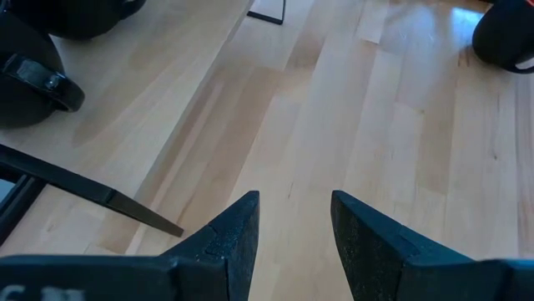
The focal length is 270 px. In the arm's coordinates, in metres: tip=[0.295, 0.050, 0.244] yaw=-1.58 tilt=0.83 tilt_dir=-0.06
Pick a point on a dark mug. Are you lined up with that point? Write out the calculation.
Dark mug: at (37, 90)
Where the gripper would land, going straight down: (269, 263)
Gap right in the image ≈ -0.174 m
Gap up in the image ≈ 0.095 m
Image right, in the arm's axes = (cos(yaw), sin(yaw)) = (cos(-1.58), sin(-1.58)) = (-0.009, -1.000)
Image up, in the arm's axes = (-sin(yaw), cos(yaw)) = (1.000, -0.009)
Move = gap right × image right + gap up × image up = -0.174 × (-0.009, -1.000) + 0.095 × (1.000, -0.009) = (0.097, 0.173) m
Goal = tip + move = (0.295, 0.050) + (0.097, 0.173) = (0.392, 0.223) m
Length of the move = √(0.097² + 0.173²) = 0.198 m
Lined up (within 0.02 m)? 0.198 ≥ 0.02, so no
